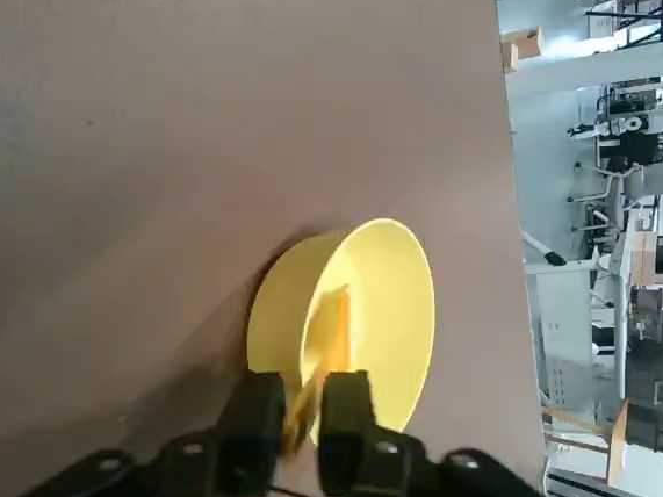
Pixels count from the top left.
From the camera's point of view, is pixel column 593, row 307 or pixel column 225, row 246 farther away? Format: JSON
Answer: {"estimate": "pixel column 593, row 307"}
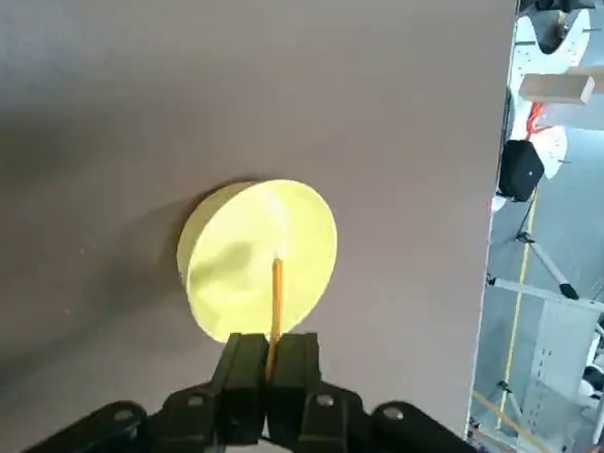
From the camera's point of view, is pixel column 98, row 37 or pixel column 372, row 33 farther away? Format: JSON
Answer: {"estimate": "pixel column 372, row 33"}
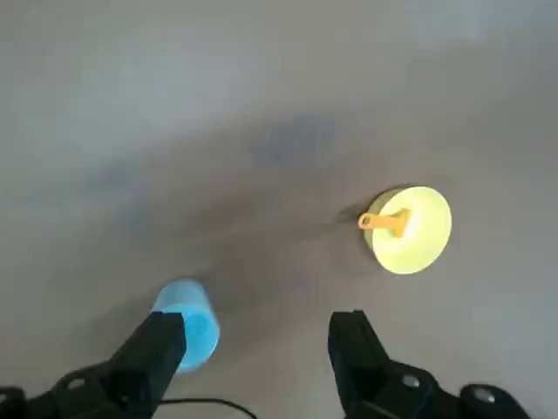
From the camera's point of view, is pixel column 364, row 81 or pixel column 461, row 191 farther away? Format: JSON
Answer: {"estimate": "pixel column 461, row 191"}
